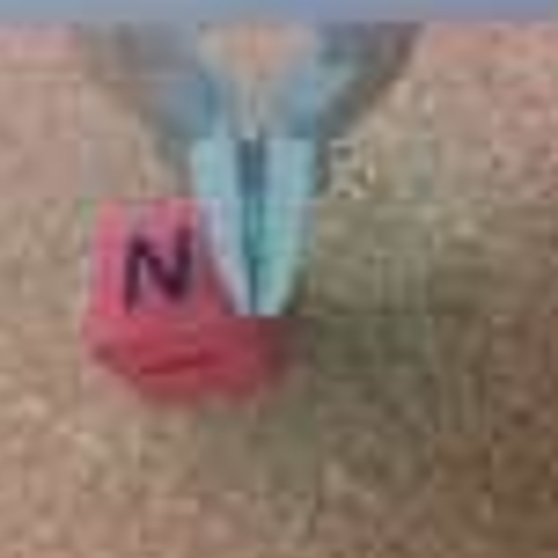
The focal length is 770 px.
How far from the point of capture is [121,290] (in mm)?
179

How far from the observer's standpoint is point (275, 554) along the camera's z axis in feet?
0.573

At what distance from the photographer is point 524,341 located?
0.601 feet

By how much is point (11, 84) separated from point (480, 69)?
0.165 m

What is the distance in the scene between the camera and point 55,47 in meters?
0.284

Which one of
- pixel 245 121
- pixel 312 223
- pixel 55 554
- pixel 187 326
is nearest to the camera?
pixel 187 326

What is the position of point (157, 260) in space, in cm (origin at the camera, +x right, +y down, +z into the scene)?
(-2.8, -0.4, 17.8)

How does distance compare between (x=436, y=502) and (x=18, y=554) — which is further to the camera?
(x=18, y=554)

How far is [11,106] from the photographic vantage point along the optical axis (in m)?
0.275

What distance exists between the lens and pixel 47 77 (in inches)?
10.92

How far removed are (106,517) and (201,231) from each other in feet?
0.243

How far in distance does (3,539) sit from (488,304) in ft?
0.437

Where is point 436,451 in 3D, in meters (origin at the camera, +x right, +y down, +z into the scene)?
(0.036, 0.039, 0.176)

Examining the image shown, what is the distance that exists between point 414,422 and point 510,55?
0.115 meters

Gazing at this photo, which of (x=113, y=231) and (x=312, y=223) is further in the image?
(x=312, y=223)

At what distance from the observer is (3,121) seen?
272 mm

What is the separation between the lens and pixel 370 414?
0.605 ft

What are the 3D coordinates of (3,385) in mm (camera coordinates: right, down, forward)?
(-77, 30, 217)

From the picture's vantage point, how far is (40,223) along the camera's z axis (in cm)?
24.4

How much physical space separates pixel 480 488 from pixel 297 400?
48 mm

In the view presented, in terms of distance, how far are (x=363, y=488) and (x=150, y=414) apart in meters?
0.059

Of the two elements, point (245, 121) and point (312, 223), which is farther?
point (245, 121)

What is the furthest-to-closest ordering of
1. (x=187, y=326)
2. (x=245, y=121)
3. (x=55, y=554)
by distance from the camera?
1. (x=245, y=121)
2. (x=55, y=554)
3. (x=187, y=326)
